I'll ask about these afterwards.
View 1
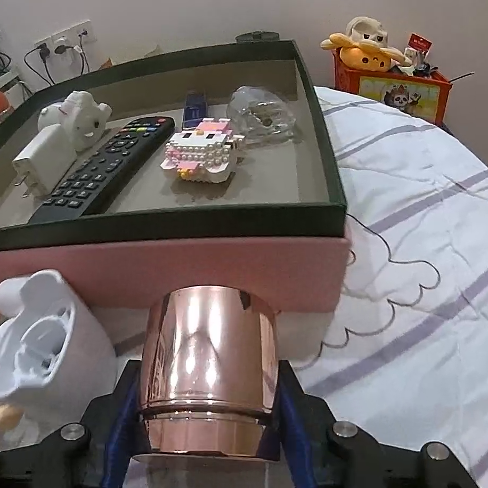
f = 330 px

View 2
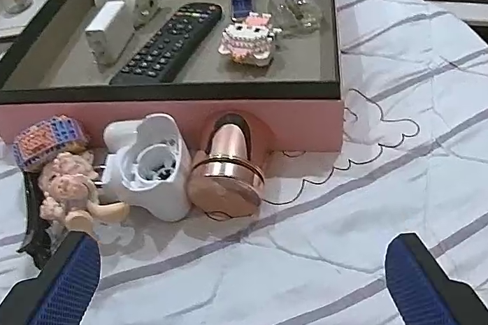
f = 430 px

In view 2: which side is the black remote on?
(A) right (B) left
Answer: (B) left
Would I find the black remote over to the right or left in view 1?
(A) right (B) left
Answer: (B) left
